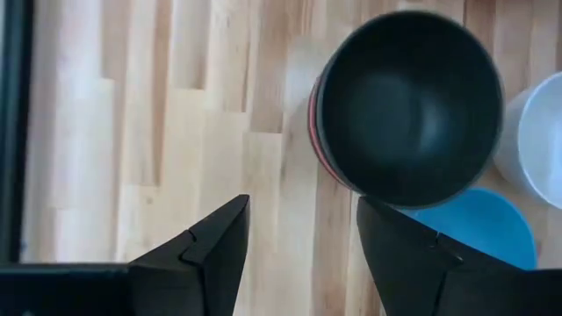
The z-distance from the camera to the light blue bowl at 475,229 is 33.8 centimetres.
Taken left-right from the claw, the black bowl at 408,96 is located 11.3 centimetres right.
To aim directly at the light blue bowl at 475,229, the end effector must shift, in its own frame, down.
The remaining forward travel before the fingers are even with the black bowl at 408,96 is 18.8 centimetres.
